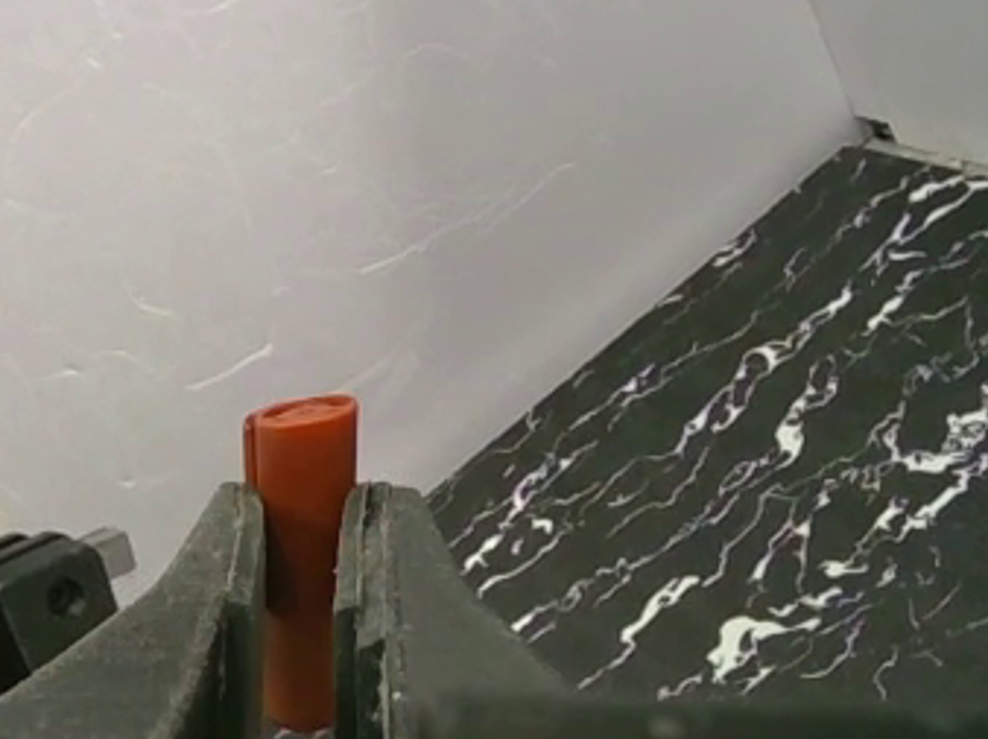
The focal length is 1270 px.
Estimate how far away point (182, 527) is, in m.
0.81
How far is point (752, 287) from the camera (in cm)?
83.2
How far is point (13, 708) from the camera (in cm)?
8.0
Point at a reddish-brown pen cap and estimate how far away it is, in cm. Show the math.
Location: (305, 436)
Edge pixels: (299, 401), (299, 728)
Size in pixels = 728 - 401 = 327 px
Physical size ~ 3.6 cm
Distance = focal length * physical size / size in pixels = 1270 * 3.6 / 327 = 14.0 cm
